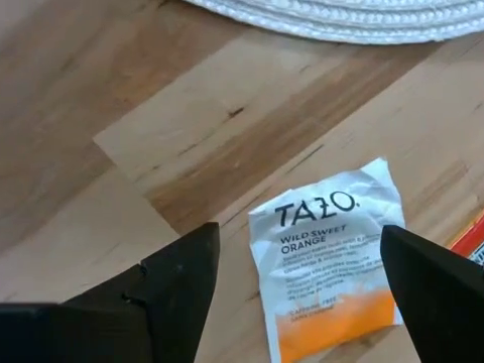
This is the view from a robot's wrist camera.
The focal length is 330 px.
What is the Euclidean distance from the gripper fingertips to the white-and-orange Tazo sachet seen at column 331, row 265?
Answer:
2.9 centimetres.
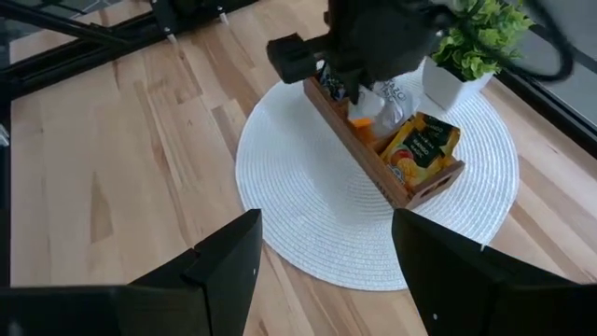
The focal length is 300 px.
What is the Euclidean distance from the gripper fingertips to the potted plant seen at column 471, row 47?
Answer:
32.6 centimetres.
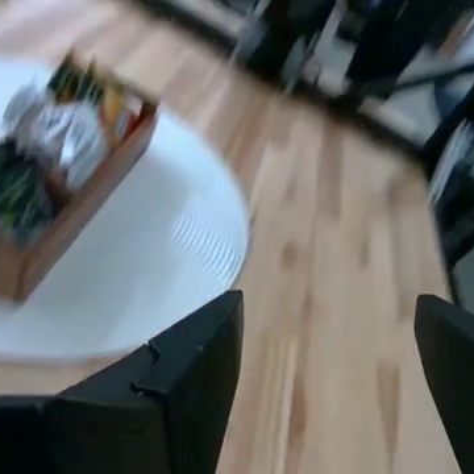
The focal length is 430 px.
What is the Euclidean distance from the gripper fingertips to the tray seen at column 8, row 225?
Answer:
28.5 centimetres.
